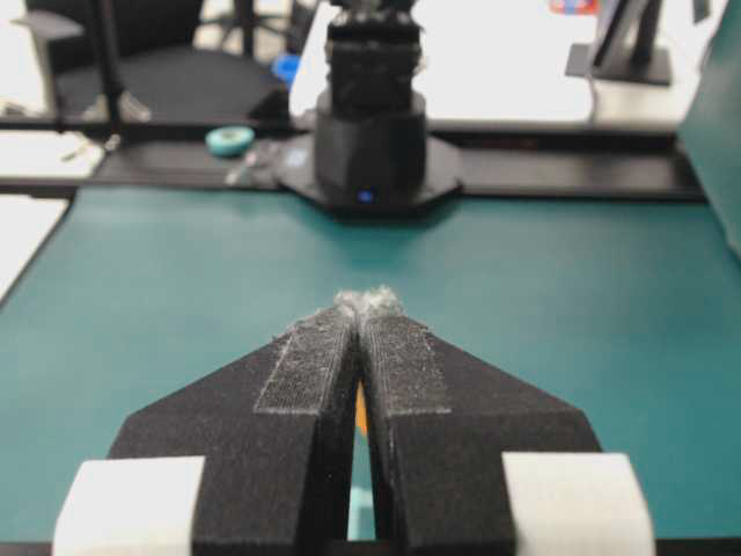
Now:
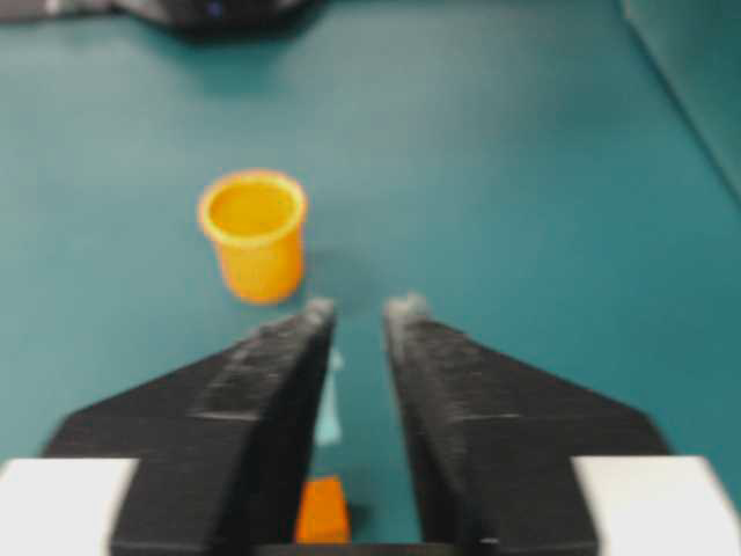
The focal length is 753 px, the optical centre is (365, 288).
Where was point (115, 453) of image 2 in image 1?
on the gripper
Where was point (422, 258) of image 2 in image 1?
hidden
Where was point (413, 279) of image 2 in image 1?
hidden
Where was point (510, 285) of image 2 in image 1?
hidden
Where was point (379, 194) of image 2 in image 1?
hidden
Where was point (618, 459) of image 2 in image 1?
on the gripper
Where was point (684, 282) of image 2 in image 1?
out of view
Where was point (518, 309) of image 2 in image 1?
hidden
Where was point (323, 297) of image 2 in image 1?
hidden
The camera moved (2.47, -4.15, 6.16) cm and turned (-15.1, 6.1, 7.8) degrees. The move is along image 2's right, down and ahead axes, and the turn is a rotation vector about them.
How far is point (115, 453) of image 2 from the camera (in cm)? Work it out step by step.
In image 1: it moves with the camera, so can't triangulate
Estimated depth ≈ 8.0 cm
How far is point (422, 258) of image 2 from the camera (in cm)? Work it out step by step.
In image 1: hidden, so can't triangulate
Estimated depth ≈ 49.7 cm
